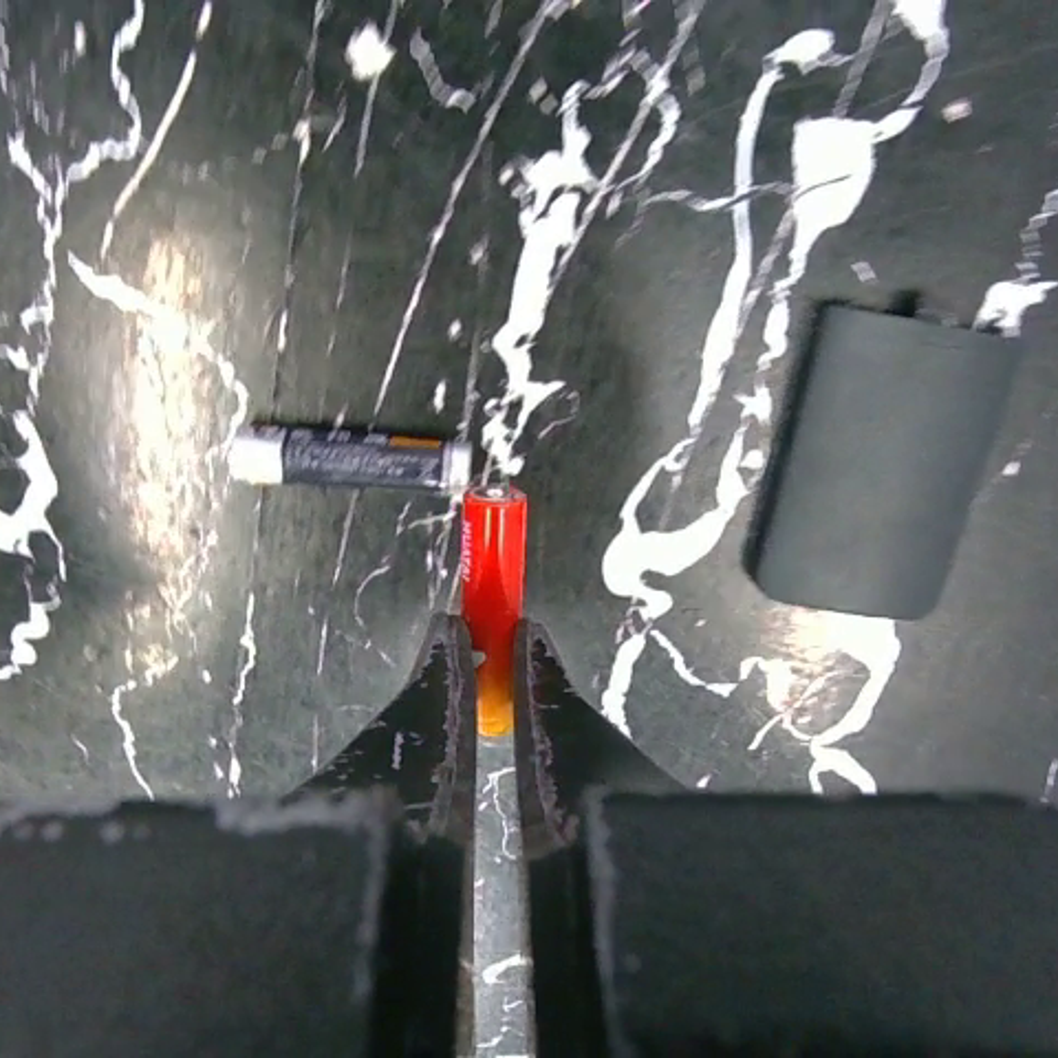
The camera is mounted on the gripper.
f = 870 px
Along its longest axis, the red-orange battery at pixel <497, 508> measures 4.2 cm.
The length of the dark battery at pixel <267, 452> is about 4.3 cm.
